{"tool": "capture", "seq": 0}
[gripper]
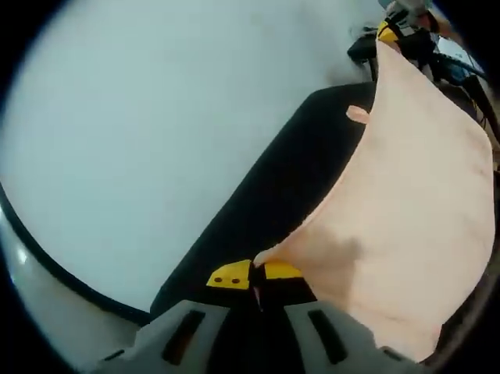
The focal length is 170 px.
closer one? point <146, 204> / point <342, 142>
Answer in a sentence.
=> Between point <342, 142> and point <146, 204>, the nearer to the camera turns out to be point <342, 142>.
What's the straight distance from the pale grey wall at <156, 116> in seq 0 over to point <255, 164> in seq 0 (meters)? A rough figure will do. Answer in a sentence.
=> The straight-line distance between the pale grey wall at <156, 116> in seq 0 and point <255, 164> in seq 0 is 0.35 m.
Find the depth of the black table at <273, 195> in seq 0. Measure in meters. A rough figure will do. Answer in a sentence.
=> The camera sees the black table at <273, 195> in seq 0 at a depth of 0.39 m.
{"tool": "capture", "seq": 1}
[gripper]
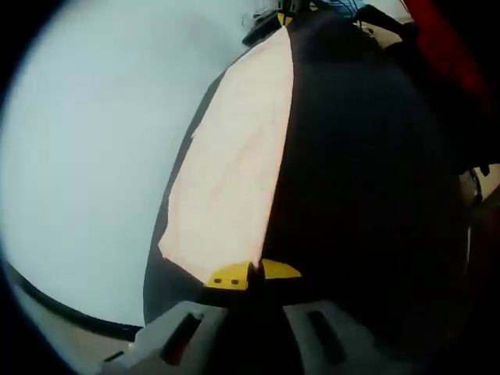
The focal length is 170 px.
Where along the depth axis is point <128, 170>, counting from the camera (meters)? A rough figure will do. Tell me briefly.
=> Point <128, 170> lies at roughly 0.46 m from the camera.
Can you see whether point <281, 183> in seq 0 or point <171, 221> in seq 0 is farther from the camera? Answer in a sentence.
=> Between point <281, 183> in seq 0 and point <171, 221> in seq 0, the one lying at greater depth is point <171, 221> in seq 0.
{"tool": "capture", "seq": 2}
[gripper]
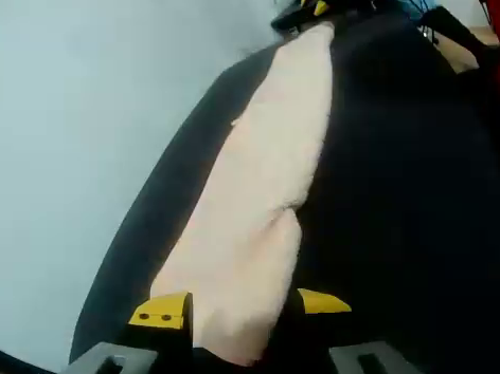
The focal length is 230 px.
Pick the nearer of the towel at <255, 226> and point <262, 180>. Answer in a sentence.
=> Of point <262, 180> and the towel at <255, 226>, the one nearer the lens is the towel at <255, 226>.
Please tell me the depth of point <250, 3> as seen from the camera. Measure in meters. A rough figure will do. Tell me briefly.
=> The photo places point <250, 3> at a depth of 1.01 m.
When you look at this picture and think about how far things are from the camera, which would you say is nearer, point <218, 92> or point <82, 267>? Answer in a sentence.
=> Between point <82, 267> and point <218, 92>, the nearer to the camera turns out to be point <82, 267>.
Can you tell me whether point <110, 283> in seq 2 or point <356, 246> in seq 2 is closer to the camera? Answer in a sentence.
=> Depth-wise, of point <110, 283> in seq 2 and point <356, 246> in seq 2, the nearer is point <356, 246> in seq 2.
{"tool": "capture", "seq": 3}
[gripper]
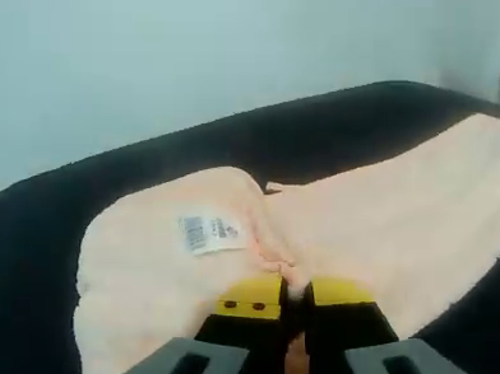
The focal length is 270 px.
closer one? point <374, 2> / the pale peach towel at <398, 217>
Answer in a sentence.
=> In the comparison between point <374, 2> and the pale peach towel at <398, 217>, the closer to the camera is the pale peach towel at <398, 217>.
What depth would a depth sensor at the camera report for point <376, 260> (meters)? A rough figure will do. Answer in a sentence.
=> In this image, the depth of point <376, 260> is roughly 0.15 m.
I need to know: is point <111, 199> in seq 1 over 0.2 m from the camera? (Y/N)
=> Y
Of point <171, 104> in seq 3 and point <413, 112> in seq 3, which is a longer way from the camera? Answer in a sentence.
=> Looking at point <171, 104> in seq 3 and point <413, 112> in seq 3, the one further back is point <171, 104> in seq 3.
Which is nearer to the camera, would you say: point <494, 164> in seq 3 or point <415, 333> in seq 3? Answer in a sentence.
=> Between point <494, 164> in seq 3 and point <415, 333> in seq 3, the one that comes first in depth is point <415, 333> in seq 3.
